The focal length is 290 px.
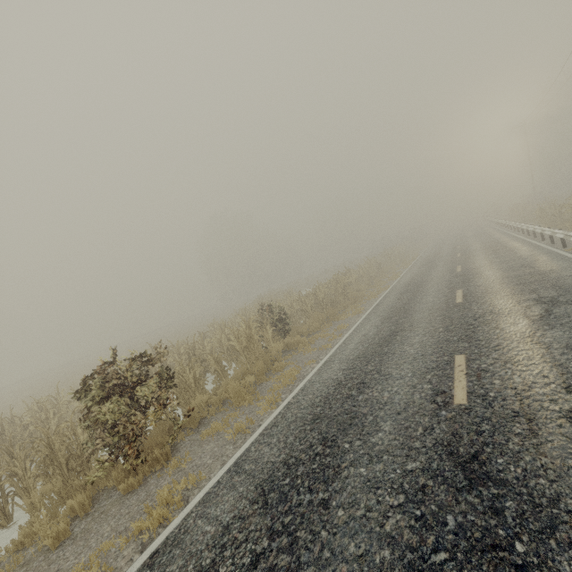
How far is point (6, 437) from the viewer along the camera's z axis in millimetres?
8922

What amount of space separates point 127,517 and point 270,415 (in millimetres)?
3041

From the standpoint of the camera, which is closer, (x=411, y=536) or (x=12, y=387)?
(x=411, y=536)

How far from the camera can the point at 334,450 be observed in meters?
4.27

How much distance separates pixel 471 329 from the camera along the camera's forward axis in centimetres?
681

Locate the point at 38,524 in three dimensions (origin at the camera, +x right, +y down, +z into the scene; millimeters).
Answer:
(-4607, 4441, 5332)

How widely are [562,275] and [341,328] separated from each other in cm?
712

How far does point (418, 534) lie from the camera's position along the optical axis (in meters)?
2.68

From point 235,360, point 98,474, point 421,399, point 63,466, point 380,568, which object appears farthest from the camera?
point 235,360

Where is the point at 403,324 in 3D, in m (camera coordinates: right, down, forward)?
(3.67, 1.21, 8.93)

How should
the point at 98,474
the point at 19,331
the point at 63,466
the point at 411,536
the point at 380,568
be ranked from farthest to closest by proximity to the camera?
the point at 19,331 > the point at 63,466 > the point at 98,474 > the point at 411,536 > the point at 380,568

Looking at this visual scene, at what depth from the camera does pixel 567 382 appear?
4.00 m

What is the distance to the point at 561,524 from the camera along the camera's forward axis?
2377mm

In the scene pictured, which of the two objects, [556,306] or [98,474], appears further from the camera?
[556,306]

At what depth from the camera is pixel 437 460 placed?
342 cm

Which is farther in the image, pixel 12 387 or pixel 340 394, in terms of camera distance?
pixel 12 387

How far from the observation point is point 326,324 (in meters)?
13.2

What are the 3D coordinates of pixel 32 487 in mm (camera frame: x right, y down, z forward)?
(-5606, 4459, 6328)

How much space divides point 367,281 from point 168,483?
1830 cm

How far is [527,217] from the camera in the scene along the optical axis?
2786 centimetres

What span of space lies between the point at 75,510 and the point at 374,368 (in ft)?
21.4

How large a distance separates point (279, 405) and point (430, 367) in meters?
3.48
